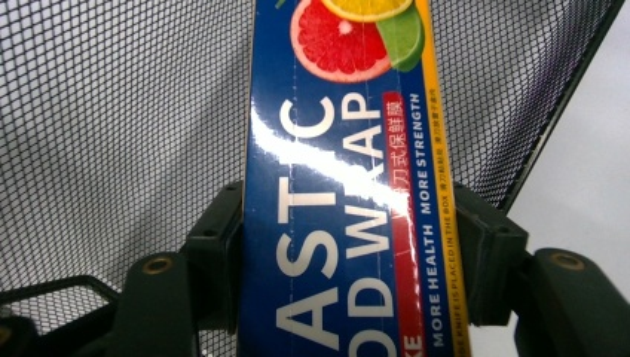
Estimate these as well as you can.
**Which object has the greater depth, the spot at pixel <608, 100> or the spot at pixel <286, 243>?**
The spot at pixel <608, 100>, I'd say.

**Can you tell if the spot at pixel <214, 305> is closer to the camera than the spot at pixel <593, 122>? Write 1 for yes and 0 for no.**
1

**does the camera sit more than 5cm from the spot at pixel <338, 185>
Write 1 for yes and 0 for no.**
1

**Please report the distance between the lens and the spot at pixel <335, 316>.**
The depth is 7.0cm.

**What's the range from the camera to the spot at pixel <97, 155>?**
The spot at pixel <97, 155> sits about 21.8cm away.

